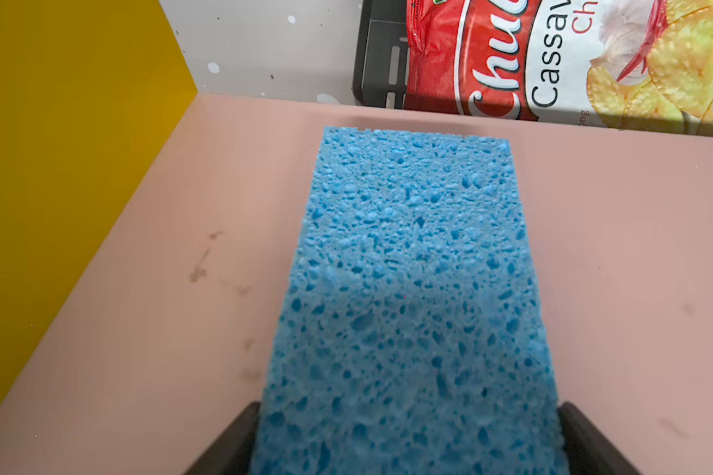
If this image were displayed mirrored, would the red chips bag at (x=586, y=12) show up on the left or right half?
left

One statement says the red chips bag at (x=586, y=12) is right of the image centre; another says it is left. Which should be accepted, the second or the first?
the first

